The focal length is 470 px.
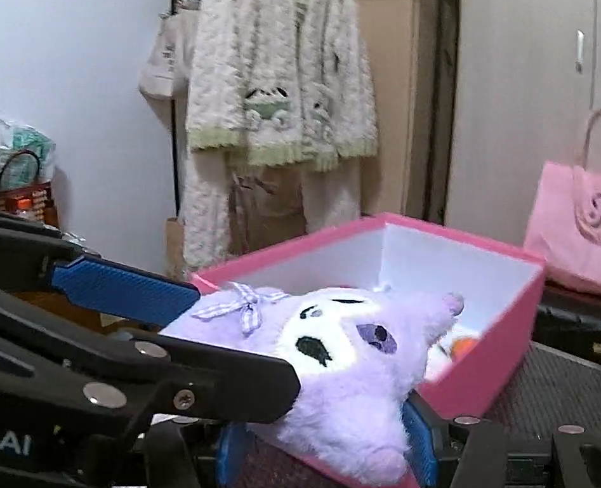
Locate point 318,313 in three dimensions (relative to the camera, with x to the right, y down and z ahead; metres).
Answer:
(0.006, 0.022, 0.149)

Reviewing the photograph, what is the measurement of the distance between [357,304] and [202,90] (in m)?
0.980

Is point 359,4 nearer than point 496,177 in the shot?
No

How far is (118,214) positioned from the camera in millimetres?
1574

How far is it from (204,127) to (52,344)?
1.015 metres

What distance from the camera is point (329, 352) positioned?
0.437ft

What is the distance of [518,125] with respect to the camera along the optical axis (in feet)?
3.509

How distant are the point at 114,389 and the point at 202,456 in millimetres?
36

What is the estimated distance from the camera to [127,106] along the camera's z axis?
150.4 centimetres

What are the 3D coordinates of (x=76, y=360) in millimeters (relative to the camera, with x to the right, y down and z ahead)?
(-40, 20, 76)

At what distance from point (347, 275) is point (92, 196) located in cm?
123.8

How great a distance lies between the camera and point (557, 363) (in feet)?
1.473

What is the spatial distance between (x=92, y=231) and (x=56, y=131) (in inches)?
14.45

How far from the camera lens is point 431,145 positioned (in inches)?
56.56

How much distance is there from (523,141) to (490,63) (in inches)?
8.51

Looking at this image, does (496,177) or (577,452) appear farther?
(496,177)

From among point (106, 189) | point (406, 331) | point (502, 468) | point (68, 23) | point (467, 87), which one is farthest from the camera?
point (106, 189)

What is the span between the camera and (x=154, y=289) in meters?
0.172

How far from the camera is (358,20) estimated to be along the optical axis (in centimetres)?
122.9

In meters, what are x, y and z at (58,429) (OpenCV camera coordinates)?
(-0.038, 0.027, 0.062)

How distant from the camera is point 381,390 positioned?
0.406 feet

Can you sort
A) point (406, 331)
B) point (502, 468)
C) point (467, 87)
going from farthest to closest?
point (467, 87) > point (406, 331) > point (502, 468)

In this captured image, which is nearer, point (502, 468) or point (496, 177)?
point (502, 468)
